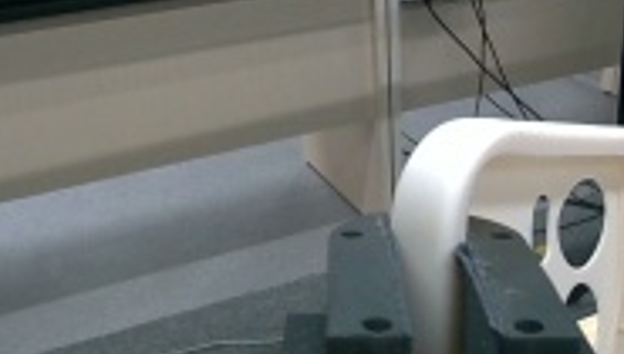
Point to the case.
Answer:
(588, 203)

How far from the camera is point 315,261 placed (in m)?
1.78

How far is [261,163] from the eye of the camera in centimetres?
232.2

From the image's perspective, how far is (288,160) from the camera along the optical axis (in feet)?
7.63

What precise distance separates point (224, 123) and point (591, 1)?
94.4 centimetres

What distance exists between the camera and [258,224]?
77.51 inches

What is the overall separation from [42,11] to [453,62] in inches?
39.59

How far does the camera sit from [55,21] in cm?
137.1

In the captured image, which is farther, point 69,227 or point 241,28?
point 69,227

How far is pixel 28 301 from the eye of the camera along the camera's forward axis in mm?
1728

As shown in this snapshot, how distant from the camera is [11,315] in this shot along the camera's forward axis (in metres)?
1.68

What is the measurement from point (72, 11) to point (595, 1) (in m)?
1.30

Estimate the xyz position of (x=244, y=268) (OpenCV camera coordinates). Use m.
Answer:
(-0.161, 0.224, 1.779)

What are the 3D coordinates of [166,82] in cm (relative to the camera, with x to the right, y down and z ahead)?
(-28.6, -18.5, 149.3)

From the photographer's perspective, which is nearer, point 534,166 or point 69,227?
point 534,166

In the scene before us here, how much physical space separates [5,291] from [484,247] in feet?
6.10

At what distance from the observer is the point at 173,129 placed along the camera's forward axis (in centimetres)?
153.7
